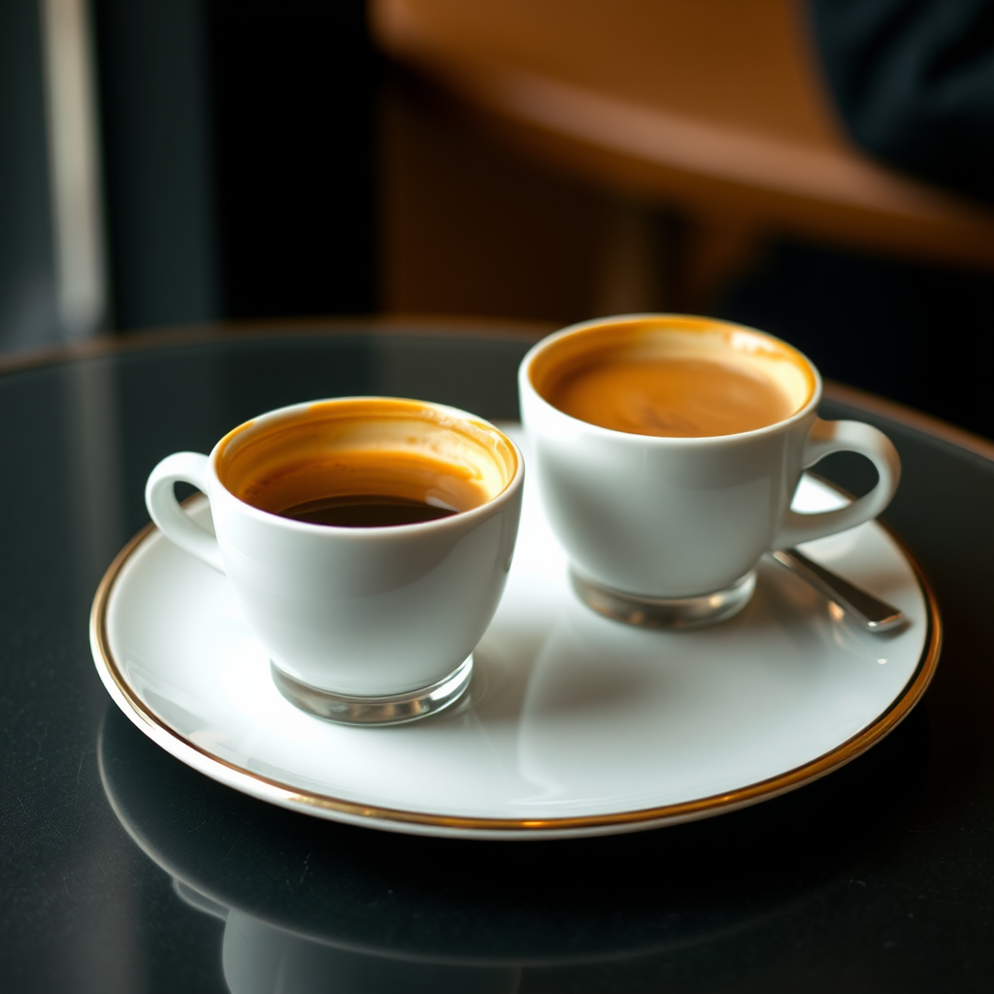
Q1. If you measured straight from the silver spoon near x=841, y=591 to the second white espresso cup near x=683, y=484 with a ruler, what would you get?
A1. 0.057 m.

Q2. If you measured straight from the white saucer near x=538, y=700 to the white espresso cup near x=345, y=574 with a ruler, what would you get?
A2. 0.061 m.

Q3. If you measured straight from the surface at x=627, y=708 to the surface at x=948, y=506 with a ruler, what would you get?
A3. 0.157 m.

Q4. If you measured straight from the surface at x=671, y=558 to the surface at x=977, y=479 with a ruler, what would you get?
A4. 0.146 m.

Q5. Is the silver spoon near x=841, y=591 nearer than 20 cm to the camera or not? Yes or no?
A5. No.

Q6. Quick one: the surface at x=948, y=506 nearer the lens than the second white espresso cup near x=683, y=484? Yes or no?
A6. No.

